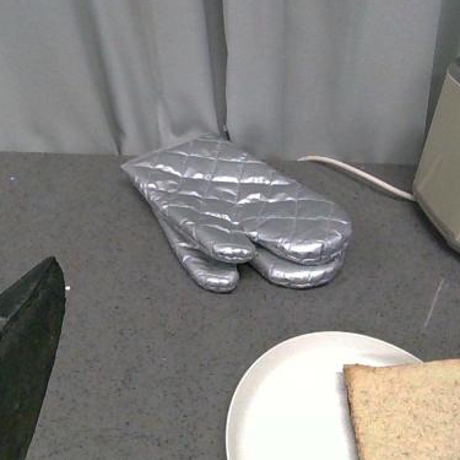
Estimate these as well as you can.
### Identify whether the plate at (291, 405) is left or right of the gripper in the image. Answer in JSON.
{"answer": "right"}

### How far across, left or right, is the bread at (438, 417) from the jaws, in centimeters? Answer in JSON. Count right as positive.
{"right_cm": 15.0}

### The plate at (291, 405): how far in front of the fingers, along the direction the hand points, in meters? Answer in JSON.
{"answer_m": 0.159}

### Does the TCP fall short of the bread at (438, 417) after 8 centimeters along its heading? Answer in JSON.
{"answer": true}

